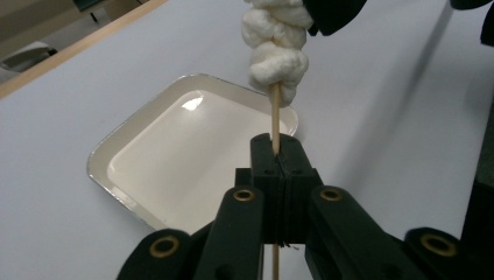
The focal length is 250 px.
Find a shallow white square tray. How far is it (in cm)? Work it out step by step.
Location: (163, 163)
Opposite edges: (134, 213), (222, 81)
Span in pixels = sqrt((222 - 134)^2 + (213 - 81)^2) = 159 px
Actual span: about 15.2 cm
Distance = focal length * actual span / span in pixels = 250 * 15.2 / 159 = 23.9 cm
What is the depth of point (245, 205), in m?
0.067
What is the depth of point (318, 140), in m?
0.225
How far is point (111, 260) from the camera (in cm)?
18.3
